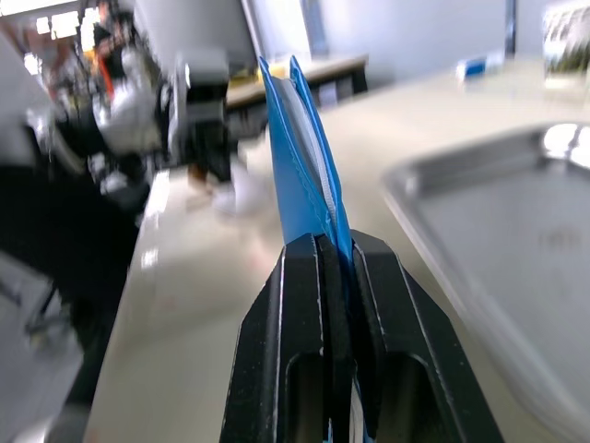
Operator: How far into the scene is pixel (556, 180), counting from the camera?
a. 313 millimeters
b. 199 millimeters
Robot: a
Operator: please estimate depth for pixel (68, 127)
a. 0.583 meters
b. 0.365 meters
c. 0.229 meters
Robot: b
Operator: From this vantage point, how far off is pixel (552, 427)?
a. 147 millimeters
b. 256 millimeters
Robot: a
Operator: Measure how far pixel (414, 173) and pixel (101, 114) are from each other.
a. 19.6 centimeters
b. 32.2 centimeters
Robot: b
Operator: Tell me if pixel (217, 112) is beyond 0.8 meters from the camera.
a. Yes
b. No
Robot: b
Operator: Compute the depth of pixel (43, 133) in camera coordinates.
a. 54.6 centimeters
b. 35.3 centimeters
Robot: b
